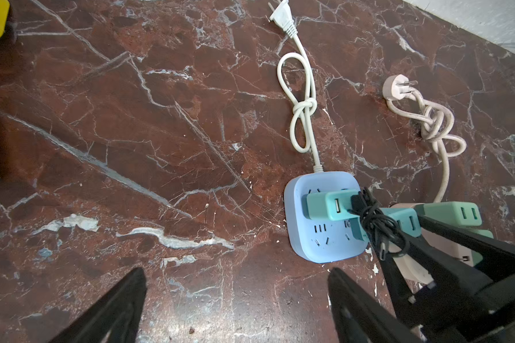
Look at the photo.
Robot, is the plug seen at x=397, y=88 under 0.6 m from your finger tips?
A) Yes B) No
A
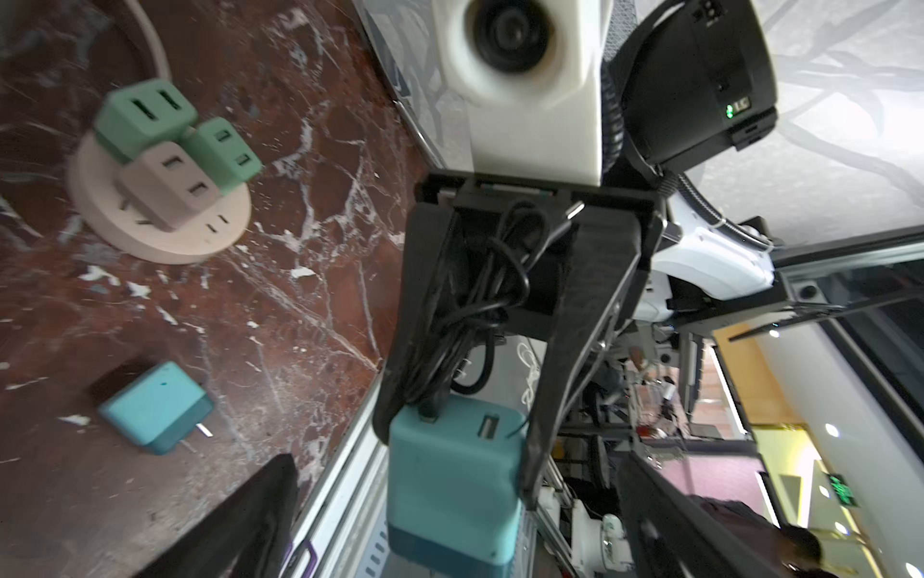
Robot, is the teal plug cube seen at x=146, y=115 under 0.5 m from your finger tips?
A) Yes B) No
A
